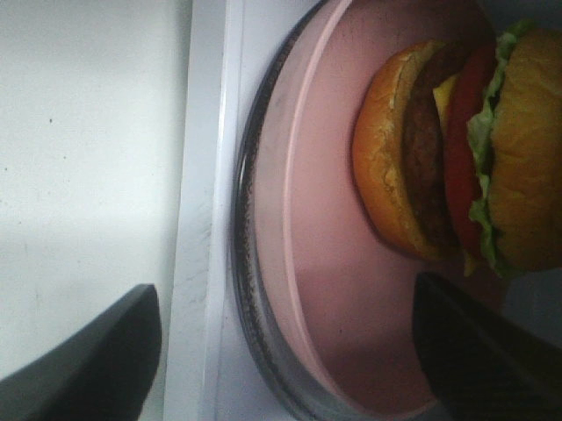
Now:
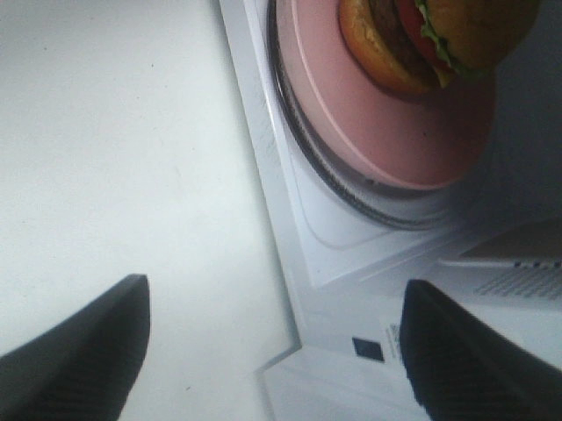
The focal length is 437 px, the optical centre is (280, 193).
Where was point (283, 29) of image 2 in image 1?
[269, 149]
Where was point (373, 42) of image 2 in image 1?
[392, 189]
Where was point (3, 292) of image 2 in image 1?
out of view
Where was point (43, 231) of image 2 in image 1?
out of view
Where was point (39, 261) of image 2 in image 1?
out of view
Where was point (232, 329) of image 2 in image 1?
out of view
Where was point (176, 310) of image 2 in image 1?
out of view
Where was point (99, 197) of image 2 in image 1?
out of view
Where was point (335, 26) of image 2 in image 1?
[345, 142]
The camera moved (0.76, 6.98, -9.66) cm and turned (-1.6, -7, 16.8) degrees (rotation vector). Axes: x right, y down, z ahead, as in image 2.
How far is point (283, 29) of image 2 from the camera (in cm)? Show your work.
In image 1: (269, 149)
Lens distortion: small
Corrected for the turn = (269, 149) rotated by (1.6, 7, -16.8) degrees = (308, 134)
Shift in y = 134 - 29 = 105 px
Pixels from centre = 134 - 193 = -59 px
Depth = (focal length * move down - pixels from centre * move ahead) / shift = (437 * 6.98 - (-59) * (-9.66)) / 105 = (3050.26 - 569.94) / 105 = 2480.32 / 105 = 23.6 cm
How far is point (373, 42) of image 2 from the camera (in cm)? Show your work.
In image 1: (392, 189)
Lens distortion: small
Corrected for the turn = (392, 189) rotated by (1.6, 7, -16.8) degrees = (442, 135)
Shift in y = 135 - 42 = 93 px
Pixels from centre = 135 - 193 = -58 px
Depth = (focal length * move down - pixels from centre * move ahead) / shift = (437 * 6.98 - (-58) * (-9.66)) / 93 = (3050.26 - 560.28) / 93 = 2489.98 / 93 = 26.8 cm
